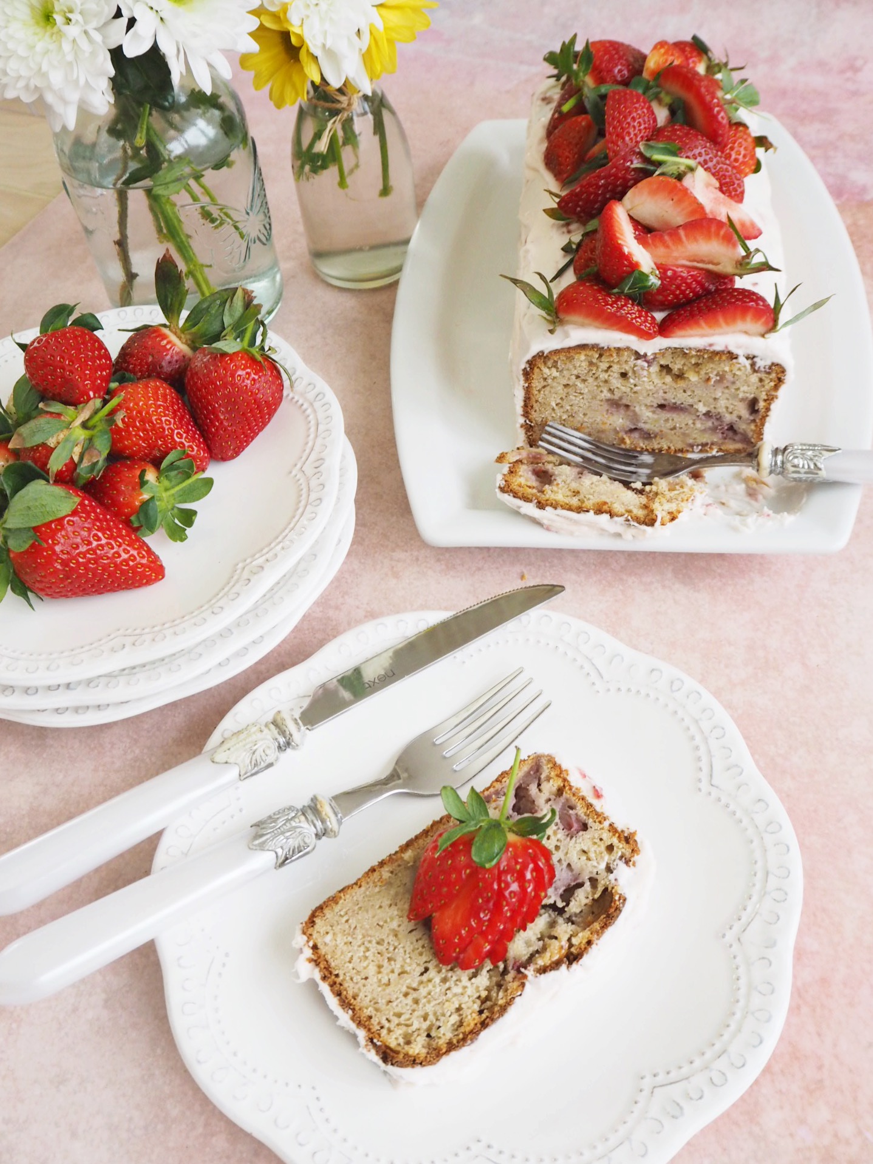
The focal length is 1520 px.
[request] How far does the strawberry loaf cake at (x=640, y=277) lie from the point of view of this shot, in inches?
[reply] Approximately 23.6 in.
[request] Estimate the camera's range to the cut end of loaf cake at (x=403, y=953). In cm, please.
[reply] Approximately 48.7 cm.
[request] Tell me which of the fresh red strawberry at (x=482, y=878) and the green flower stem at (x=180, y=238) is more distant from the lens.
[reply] The green flower stem.
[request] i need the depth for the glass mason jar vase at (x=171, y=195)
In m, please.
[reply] Approximately 0.609 m.
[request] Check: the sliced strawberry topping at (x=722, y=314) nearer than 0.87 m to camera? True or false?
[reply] True.
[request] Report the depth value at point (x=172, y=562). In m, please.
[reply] Approximately 0.551 m.
